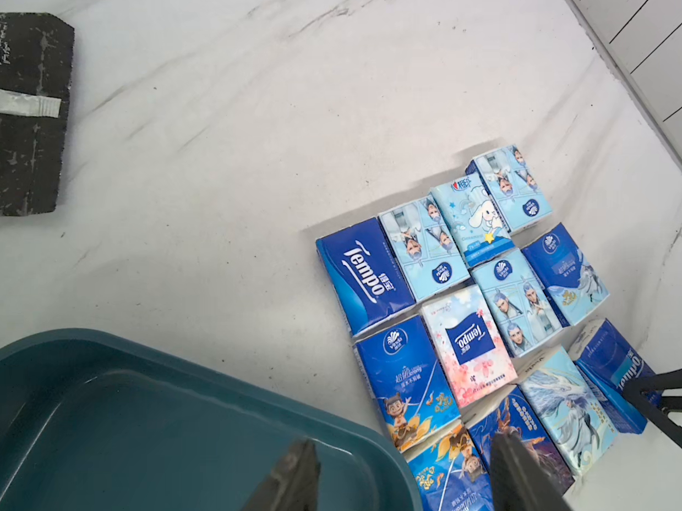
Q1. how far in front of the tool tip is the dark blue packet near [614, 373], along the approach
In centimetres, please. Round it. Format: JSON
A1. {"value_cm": 16}

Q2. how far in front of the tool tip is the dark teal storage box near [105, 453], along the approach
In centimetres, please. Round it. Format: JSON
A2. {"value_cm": 8}

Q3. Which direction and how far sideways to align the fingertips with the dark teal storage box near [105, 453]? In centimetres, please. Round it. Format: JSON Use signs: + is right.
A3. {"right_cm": -18}

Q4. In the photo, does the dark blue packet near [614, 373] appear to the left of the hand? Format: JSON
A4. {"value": false}

